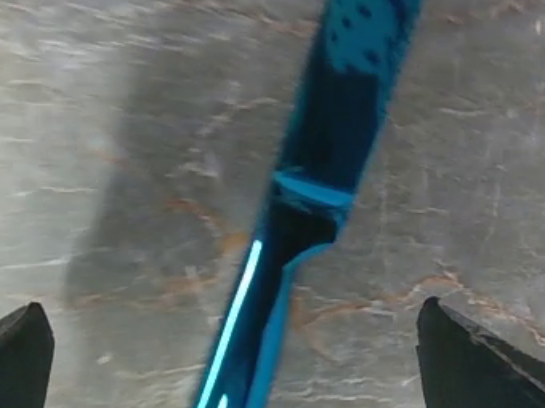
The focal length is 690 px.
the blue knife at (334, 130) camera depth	15 centimeters
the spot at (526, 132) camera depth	16 centimeters
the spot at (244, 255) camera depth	16 centimeters
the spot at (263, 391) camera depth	17 centimeters
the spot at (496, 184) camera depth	16 centimeters
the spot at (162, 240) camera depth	16 centimeters
